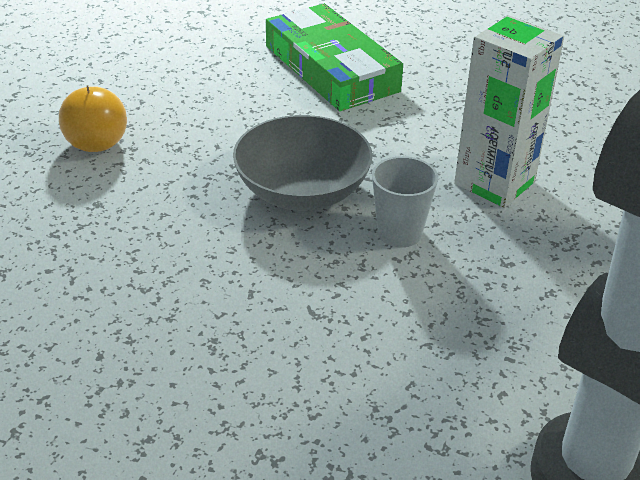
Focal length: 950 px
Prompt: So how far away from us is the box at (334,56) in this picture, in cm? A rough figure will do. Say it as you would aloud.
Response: One hundred twenty-nine centimetres.

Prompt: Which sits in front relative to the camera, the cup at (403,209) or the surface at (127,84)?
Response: The cup at (403,209).

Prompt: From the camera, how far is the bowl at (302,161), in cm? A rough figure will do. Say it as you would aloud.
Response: One hundred seventeen centimetres.

